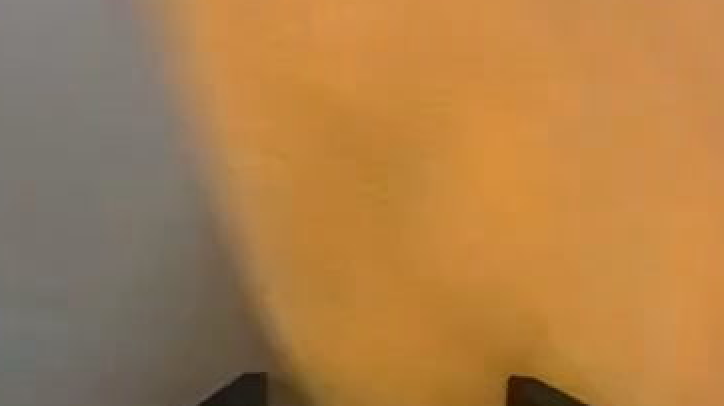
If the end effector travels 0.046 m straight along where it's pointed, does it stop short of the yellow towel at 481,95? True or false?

false

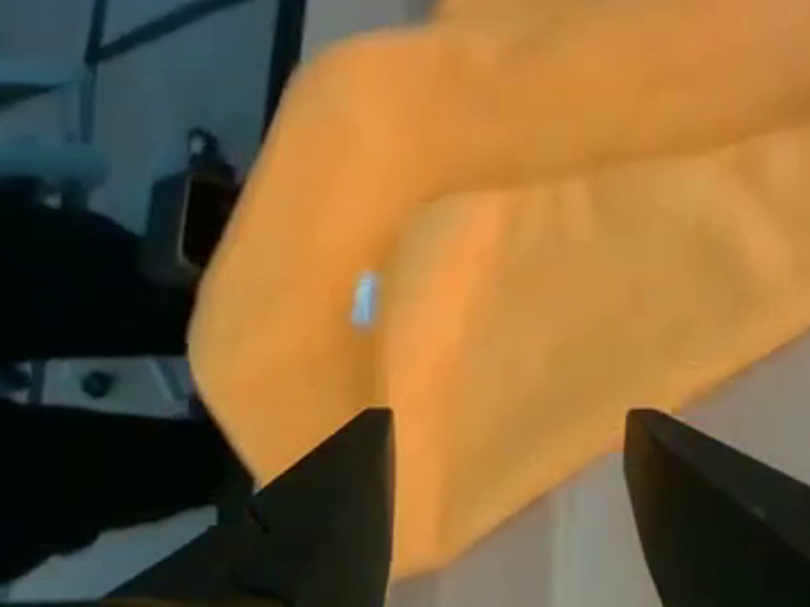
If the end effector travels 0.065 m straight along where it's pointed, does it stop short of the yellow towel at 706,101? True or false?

true

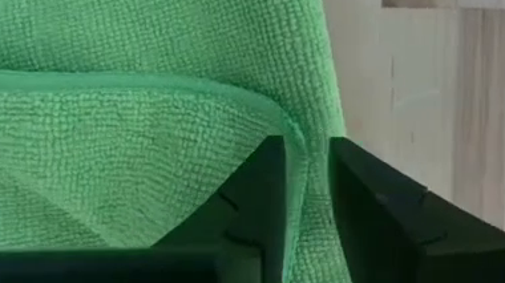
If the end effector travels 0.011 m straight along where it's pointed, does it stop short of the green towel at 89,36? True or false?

true

